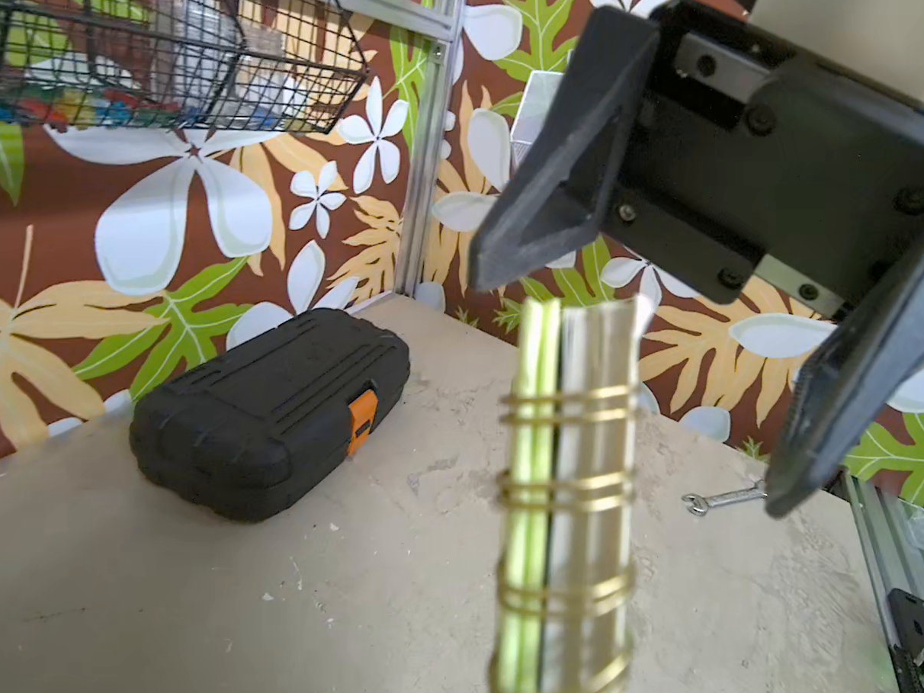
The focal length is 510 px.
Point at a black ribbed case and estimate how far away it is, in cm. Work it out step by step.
Position in the image: (267, 415)
Edge pixels: (241, 344), (313, 487)
Size in the image = √((313 − 241)² + (487 − 344)²) = 160 px
Real size ≈ 13.9 cm
Depth = focal length × real size / size in the image = 510 × 13.9 / 160 = 44.3 cm
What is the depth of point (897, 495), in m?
0.660
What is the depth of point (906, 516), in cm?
61.3
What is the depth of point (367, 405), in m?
0.466
